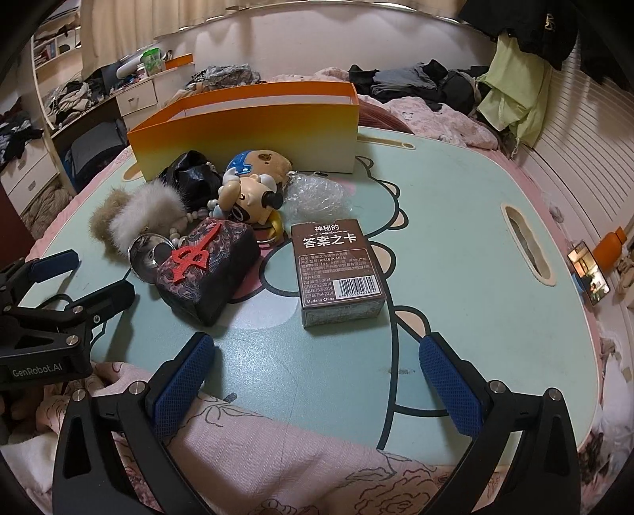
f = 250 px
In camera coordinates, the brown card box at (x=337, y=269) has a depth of 5 in.
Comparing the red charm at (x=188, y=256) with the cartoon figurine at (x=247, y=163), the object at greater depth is the cartoon figurine.
